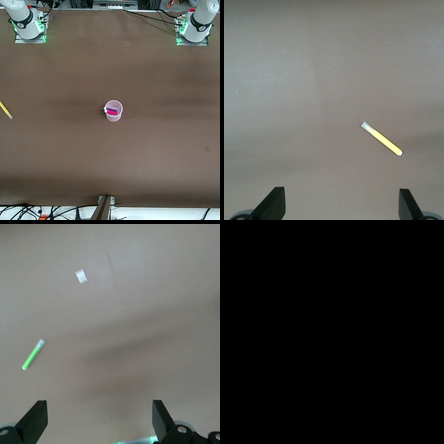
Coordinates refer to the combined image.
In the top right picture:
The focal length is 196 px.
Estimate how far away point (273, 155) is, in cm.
54.3
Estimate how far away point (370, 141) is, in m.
0.52
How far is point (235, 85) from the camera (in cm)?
50.8
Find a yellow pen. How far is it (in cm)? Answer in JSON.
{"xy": [381, 138], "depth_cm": 50.9}
